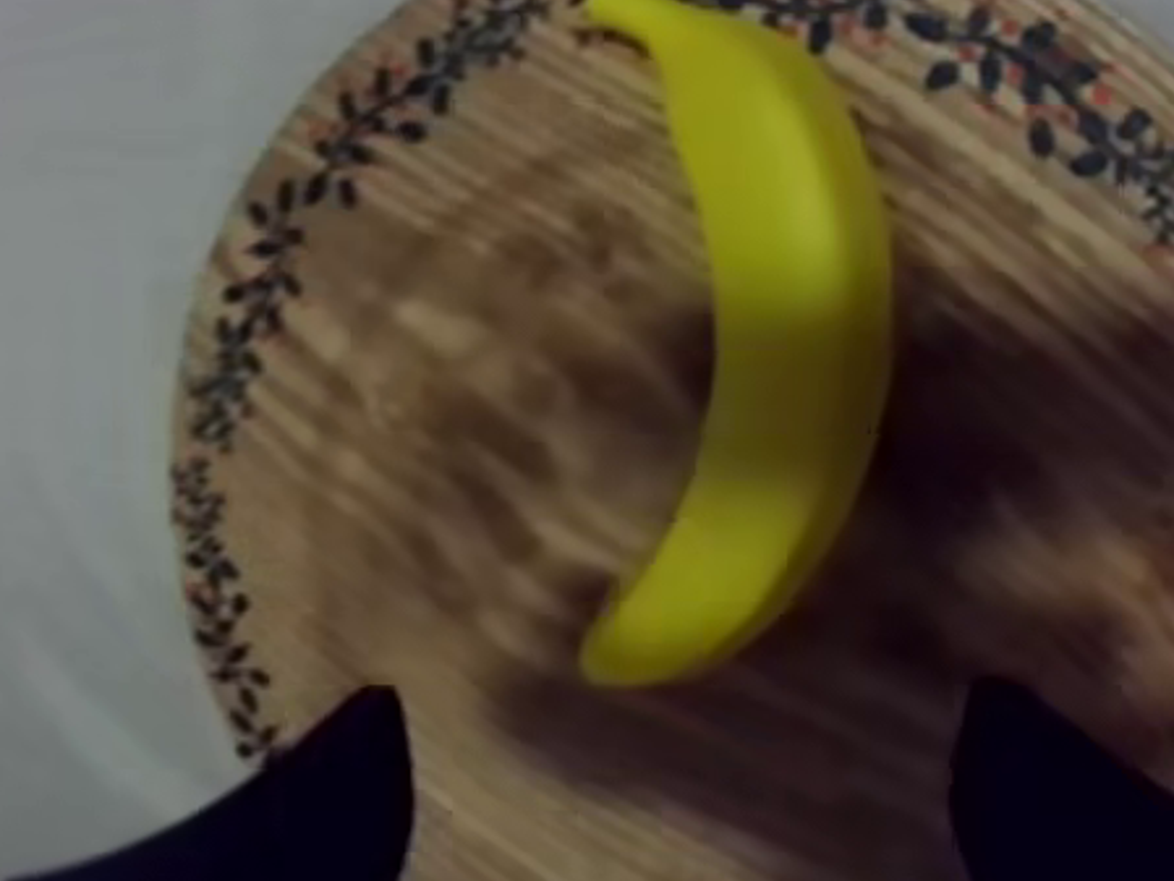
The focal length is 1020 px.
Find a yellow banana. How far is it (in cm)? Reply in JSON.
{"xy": [764, 325], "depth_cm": 19.6}
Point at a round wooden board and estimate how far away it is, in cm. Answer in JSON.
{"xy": [437, 456], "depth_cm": 26.3}
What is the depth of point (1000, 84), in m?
0.192
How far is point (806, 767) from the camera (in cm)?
24.6
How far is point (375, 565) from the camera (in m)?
0.277
